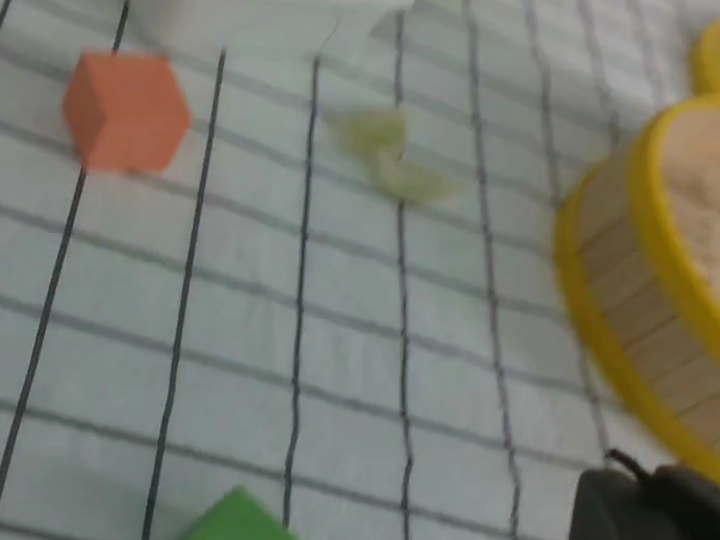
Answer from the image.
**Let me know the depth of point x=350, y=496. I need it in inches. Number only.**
13.7

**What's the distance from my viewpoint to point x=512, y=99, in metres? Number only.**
0.565

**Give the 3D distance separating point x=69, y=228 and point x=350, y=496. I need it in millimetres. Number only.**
148

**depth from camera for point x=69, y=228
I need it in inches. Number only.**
14.0

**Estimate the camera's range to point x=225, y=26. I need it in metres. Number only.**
0.419

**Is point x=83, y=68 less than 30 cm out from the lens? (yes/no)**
No.

